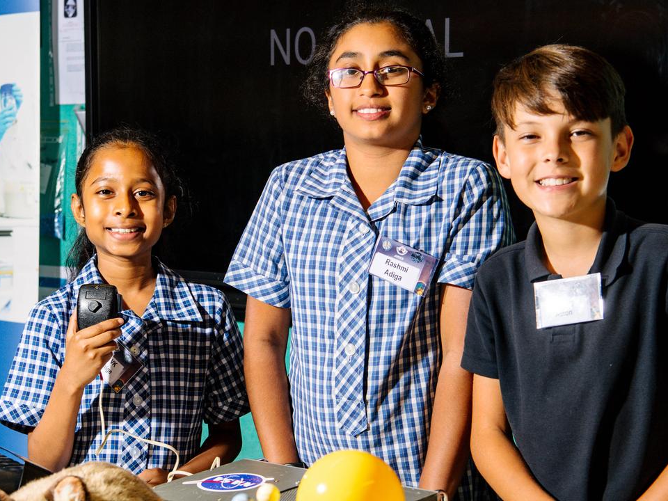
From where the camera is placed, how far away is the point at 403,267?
143 cm

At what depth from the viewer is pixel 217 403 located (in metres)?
1.62

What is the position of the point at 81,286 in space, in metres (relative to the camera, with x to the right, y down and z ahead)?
(-0.41, 0.06, 1.31)

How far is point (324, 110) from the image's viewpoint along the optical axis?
2.17 meters

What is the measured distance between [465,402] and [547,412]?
0.22m

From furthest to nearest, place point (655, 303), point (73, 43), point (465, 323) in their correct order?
point (73, 43) → point (465, 323) → point (655, 303)

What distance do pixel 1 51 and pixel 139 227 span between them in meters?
1.96

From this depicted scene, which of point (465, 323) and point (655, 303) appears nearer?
point (655, 303)

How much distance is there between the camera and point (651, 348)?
3.74 ft

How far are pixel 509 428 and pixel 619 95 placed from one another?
21.7 inches

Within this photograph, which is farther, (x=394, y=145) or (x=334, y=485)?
(x=394, y=145)

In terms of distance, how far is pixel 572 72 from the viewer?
1210 mm

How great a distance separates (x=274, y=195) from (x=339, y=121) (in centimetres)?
20

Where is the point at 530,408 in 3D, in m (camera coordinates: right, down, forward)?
(0.30, 0.24, 1.21)

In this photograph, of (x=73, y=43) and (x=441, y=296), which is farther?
(x=73, y=43)

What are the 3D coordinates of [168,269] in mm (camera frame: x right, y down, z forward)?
(-352, 41, 1705)

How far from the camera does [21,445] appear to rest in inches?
125

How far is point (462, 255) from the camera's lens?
144 cm

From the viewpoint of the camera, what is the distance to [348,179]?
152 cm

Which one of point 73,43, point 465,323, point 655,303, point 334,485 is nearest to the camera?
point 334,485

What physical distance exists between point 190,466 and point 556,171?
0.84m

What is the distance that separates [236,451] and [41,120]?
192 cm

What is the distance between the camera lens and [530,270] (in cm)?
124
